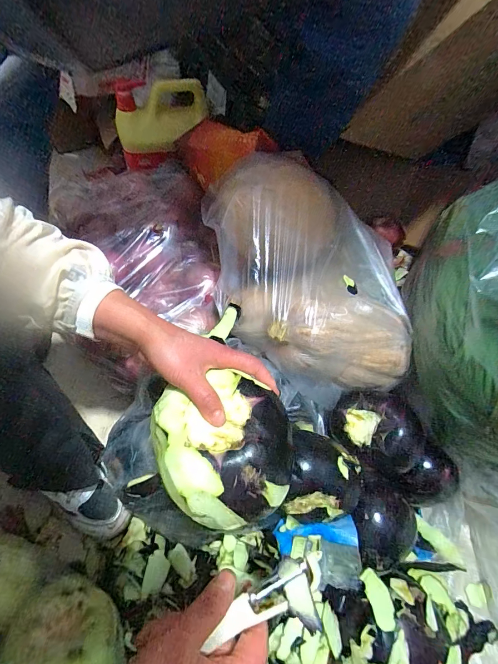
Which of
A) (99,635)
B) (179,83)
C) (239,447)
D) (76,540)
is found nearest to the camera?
(239,447)

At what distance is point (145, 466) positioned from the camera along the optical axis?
1.346 feet

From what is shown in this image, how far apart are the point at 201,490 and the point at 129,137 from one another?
78.0 cm

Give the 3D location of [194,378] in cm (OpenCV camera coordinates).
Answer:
(-5.1, 4.4, 30.2)

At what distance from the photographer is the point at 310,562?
0.260 m

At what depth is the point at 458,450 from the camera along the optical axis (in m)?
0.449

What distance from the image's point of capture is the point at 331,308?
40.9 centimetres

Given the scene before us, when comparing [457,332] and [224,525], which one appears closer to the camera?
[224,525]

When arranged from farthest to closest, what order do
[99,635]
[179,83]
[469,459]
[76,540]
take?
[179,83] → [76,540] → [469,459] → [99,635]

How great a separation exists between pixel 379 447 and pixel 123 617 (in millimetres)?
389

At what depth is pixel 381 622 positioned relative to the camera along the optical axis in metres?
0.372

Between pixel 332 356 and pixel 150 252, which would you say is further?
pixel 150 252

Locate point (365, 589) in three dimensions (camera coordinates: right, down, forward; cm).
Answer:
(14.3, 31.5, 39.7)

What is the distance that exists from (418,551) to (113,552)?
45.0 cm

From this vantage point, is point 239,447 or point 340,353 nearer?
point 239,447

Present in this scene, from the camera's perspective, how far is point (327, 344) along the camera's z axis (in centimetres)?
39.9

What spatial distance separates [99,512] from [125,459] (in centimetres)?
9.8

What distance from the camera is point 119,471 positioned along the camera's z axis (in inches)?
17.08

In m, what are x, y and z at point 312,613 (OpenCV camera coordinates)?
(0.049, 0.216, 0.249)

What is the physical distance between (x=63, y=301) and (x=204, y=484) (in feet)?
0.706

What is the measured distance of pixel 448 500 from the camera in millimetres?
510

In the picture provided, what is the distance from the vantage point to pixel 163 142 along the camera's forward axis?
2.345 ft

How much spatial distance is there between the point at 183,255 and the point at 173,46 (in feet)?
1.380
